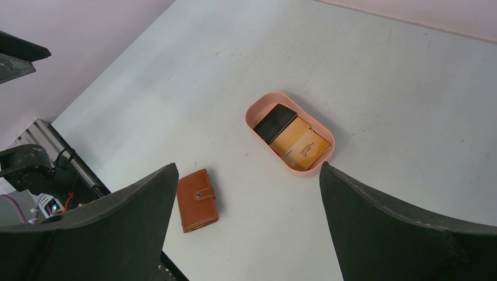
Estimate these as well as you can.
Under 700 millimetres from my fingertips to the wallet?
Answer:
yes
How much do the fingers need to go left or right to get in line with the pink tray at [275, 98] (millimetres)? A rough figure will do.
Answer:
right 54
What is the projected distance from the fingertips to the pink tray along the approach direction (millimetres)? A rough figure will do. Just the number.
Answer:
327
